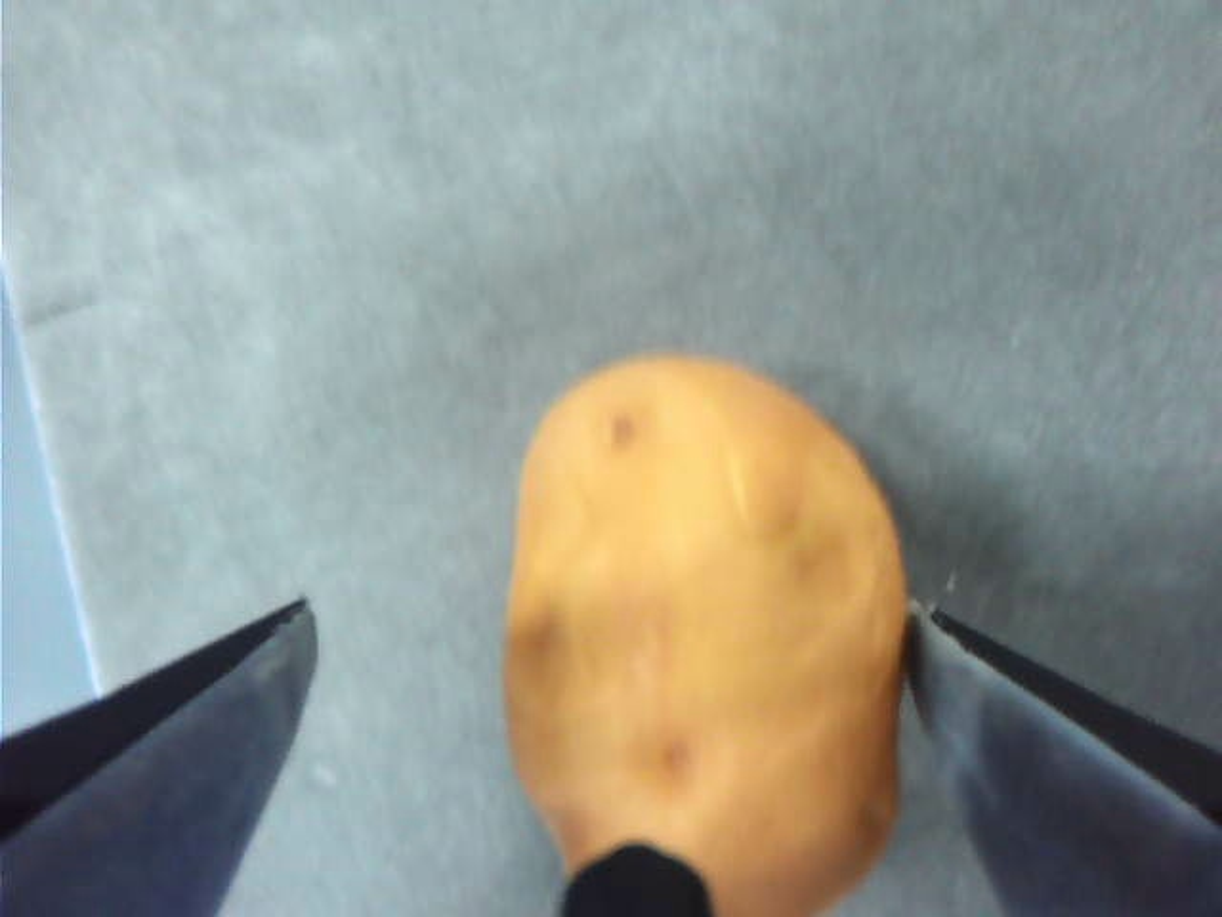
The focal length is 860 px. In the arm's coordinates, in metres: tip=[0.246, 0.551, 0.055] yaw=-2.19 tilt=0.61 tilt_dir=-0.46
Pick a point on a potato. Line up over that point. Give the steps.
Potato: pixel (701, 644)
Spot straight below the gripper: (625, 622)
Gap right in the image ≈ 0.012 m
Gap up in the image ≈ -0.004 m
Image right, in the arm's axes = (cos(yaw), sin(yaw)) = (cos(-2.19), sin(-2.19)) = (-0.580, -0.814)
Image up, in the arm's axes = (-sin(yaw), cos(yaw)) = (0.814, -0.580)
Move = gap right * image right + gap up * image up = 0.012 * (-0.580, -0.814) + (-0.004) * (0.814, -0.580) = (-0.010, -0.007) m
Target = tip + move = (0.246, 0.551) + (-0.010, -0.007) = (0.236, 0.544) m
Length of the move = sqrt((-0.010)^2 + (-0.007)^2) = 0.012 m
Lined up before moving (within 0.02 m)? 0.012 < 0.02, so yes
